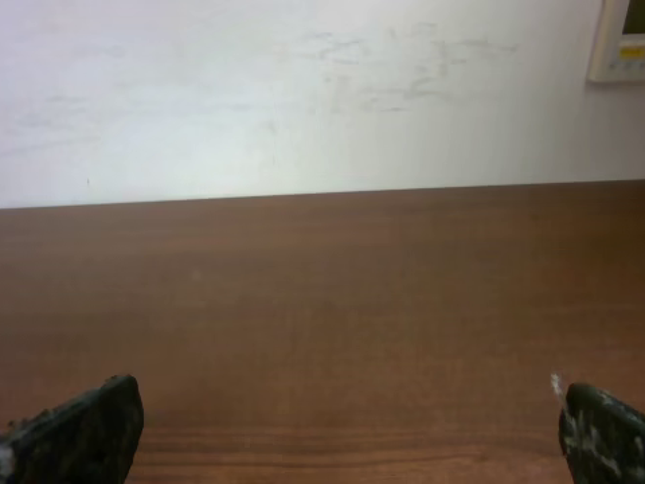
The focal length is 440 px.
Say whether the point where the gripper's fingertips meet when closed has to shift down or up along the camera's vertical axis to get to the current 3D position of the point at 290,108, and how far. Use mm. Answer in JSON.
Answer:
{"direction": "up", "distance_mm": 209}

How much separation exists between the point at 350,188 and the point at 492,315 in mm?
309

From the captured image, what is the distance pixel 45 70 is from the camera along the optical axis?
0.561 meters

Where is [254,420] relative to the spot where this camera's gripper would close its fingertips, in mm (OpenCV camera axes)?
(-52, 86, 204)

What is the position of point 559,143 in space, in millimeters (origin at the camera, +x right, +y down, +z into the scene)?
(331, -138, 582)

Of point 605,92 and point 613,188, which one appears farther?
point 613,188

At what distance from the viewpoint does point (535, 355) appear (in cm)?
32.7

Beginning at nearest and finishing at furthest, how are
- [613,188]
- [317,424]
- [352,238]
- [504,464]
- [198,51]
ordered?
[504,464]
[317,424]
[352,238]
[198,51]
[613,188]

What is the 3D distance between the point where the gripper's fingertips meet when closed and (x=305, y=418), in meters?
0.219

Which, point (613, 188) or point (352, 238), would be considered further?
point (613, 188)

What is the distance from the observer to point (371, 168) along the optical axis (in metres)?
0.609

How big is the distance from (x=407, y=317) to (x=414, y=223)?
18.0 centimetres

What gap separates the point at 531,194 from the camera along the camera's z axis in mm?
581

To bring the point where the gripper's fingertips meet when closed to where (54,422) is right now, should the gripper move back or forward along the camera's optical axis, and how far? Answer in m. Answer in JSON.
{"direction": "back", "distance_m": 0.021}

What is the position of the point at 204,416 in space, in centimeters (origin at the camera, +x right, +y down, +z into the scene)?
(-8.0, 12.0, 30.6)

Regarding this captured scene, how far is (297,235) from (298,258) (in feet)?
0.176

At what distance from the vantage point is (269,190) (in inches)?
24.82

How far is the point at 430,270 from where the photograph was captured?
1.439 ft

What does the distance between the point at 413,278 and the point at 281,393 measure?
7.04 inches

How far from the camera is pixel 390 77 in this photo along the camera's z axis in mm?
550

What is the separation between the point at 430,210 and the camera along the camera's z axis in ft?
1.837

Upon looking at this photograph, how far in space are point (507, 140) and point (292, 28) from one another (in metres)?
0.318

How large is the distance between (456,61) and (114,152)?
468 millimetres

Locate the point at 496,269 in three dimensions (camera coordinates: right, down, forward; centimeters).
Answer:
(17.8, 2.8, 43.2)

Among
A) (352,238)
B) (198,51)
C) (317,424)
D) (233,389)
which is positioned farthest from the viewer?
(198,51)

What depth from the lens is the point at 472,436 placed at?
0.892 ft

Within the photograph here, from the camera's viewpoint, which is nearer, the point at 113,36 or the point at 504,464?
the point at 504,464
